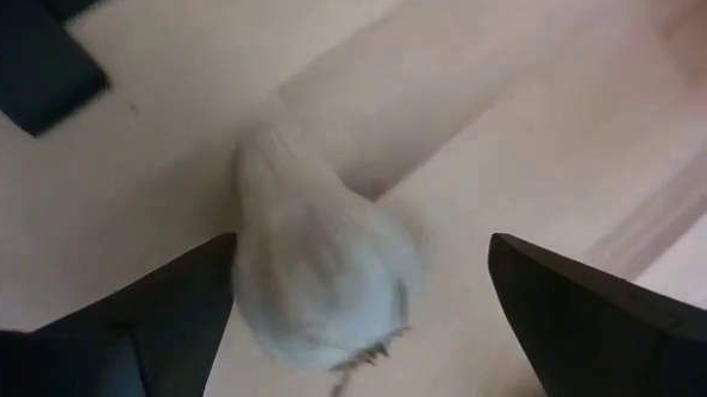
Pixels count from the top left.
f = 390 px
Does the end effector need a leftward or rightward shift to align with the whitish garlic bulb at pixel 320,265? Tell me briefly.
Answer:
Should be left.
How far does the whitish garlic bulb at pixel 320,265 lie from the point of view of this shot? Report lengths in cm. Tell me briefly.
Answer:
About 9.5 cm from the camera.
